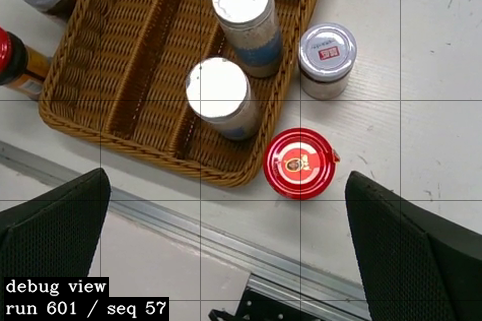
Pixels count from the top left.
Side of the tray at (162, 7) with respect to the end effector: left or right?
Left.
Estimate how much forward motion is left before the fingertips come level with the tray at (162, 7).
Approx. 370mm.
